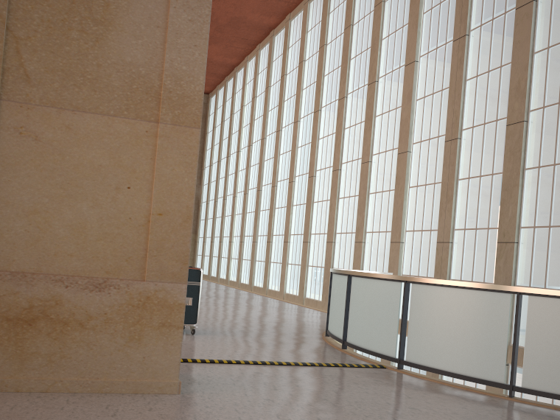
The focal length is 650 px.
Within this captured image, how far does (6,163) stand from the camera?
8008 millimetres

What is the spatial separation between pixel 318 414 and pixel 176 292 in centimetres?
242

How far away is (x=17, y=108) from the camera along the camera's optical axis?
318 inches

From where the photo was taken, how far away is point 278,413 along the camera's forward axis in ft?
25.8

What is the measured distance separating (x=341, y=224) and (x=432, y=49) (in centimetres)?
946

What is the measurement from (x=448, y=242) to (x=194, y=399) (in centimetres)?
1518

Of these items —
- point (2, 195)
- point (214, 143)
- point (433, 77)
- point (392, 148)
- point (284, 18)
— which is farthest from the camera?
point (214, 143)

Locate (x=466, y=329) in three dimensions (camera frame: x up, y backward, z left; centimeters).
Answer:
(-200, -1083, -313)

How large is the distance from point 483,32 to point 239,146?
30.4 metres

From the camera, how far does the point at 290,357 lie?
12619 mm

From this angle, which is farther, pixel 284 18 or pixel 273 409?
pixel 284 18

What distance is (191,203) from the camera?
8.67 metres

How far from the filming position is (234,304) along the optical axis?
25.2 meters

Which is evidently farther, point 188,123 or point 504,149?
point 504,149

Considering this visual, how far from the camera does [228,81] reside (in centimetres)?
5684

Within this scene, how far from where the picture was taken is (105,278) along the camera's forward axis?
8.30 meters

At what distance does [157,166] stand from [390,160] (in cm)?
1926

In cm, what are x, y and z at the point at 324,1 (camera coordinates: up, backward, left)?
(1121, -3580, -241)

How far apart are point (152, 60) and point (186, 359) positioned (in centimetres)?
511

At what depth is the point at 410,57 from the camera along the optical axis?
25.8m

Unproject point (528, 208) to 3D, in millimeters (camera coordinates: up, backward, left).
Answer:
(49, -18390, -7031)

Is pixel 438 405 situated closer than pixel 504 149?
Yes

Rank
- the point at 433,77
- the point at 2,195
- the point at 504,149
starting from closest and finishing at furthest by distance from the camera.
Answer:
1. the point at 2,195
2. the point at 504,149
3. the point at 433,77
